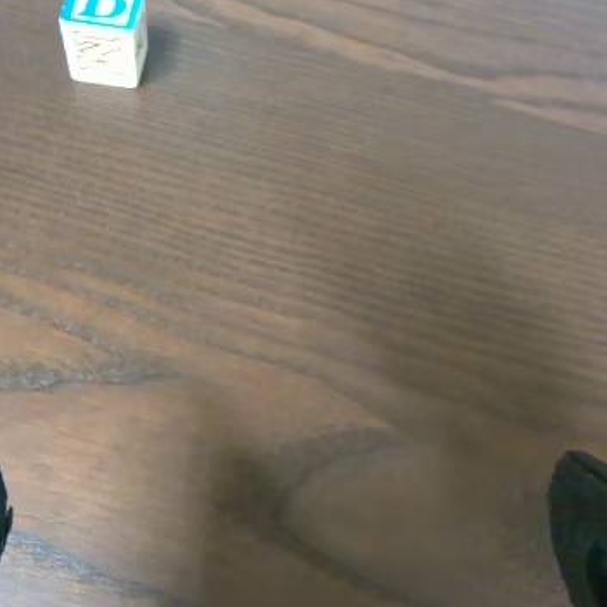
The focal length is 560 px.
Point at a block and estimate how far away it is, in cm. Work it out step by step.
Pixel: (104, 16)
Opposite edges: (63, 36), (146, 36)
Span in pixels = 146 − 63 = 83 px
Physical span ≈ 3.3 cm
Depth = focal length × physical span / span in pixels = 560 × 3.3 / 83 = 22.3 cm
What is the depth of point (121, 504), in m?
0.169
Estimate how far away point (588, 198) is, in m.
0.256
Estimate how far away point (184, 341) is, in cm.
19.7
